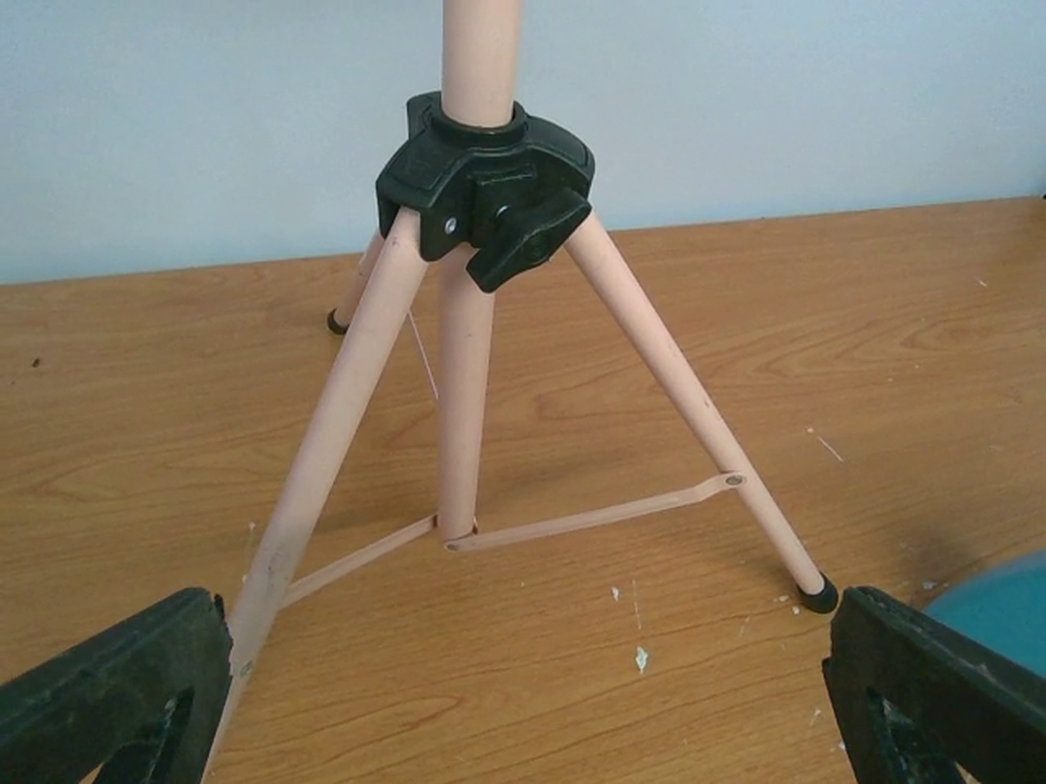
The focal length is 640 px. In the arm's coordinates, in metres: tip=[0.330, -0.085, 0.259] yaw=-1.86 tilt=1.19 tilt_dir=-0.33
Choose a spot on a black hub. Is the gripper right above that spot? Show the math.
Black hub: pixel (486, 188)
Going straight down, the gripper lands: below the image
Offset right in the image ≈ -0.011 m
Offset up in the image ≈ 0.110 m
Image right, in the arm's axes = (cos(yaw), sin(yaw)) = (cos(-1.86), sin(-1.86)) = (-0.285, -0.958)
Image up, in the arm's axes = (-sin(yaw), cos(yaw)) = (0.958, -0.285)
Move = offset right × image right + offset up × image up = -0.011 × (-0.285, -0.958) + 0.110 × (0.958, -0.285) = (0.109, -0.021) m
Goal = tip + move = (0.330, -0.085) + (0.109, -0.021) = (0.439, -0.106) m
Distance to move = √(0.109² + (-0.021)²) = 0.111 m
Lined up (within 0.02 m)? 0.111 ≥ 0.02, so no
